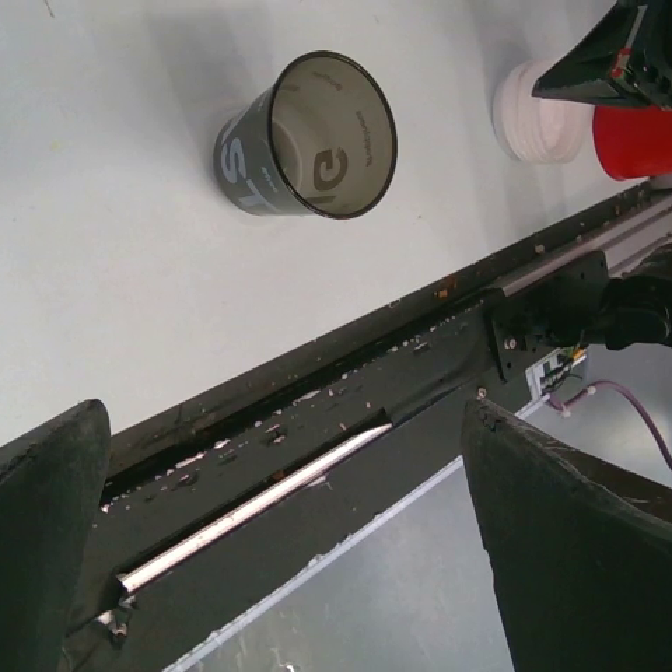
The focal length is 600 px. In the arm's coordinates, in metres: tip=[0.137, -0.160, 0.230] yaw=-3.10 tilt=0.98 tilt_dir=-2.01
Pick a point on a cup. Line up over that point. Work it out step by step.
Cup: pixel (305, 153)
Where the gripper would land: (60, 353)
Offset right in the image ≈ 0.154 m
Offset up in the image ≈ 0.126 m
Image right, in the arm's axes = (cos(yaw), sin(yaw)) = (cos(-3.10), sin(-3.10)) = (-0.999, -0.042)
Image up, in the arm's axes = (-sin(yaw), cos(yaw)) = (0.042, -0.999)
Move = offset right · image right + offset up · image up = 0.154 · (-0.999, -0.042) + 0.126 · (0.042, -0.999) = (-0.149, -0.132) m
Target = tip + move = (0.137, -0.160) + (-0.149, -0.132) = (-0.012, -0.292) m
Length of the move = √((-0.149)² + (-0.132)²) = 0.199 m
Already lined up (within 0.02 m)? 0.199 ≥ 0.02, so no
